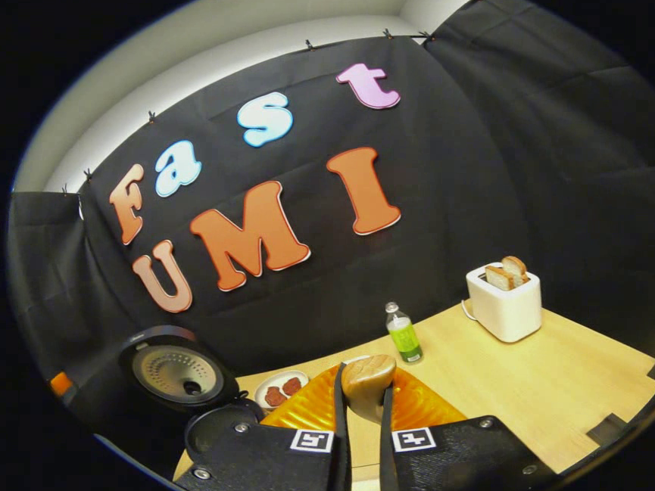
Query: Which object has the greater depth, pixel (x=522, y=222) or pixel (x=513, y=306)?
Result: pixel (x=522, y=222)
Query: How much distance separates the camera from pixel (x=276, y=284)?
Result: roughly 0.792 meters
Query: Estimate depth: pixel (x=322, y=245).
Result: roughly 0.769 meters
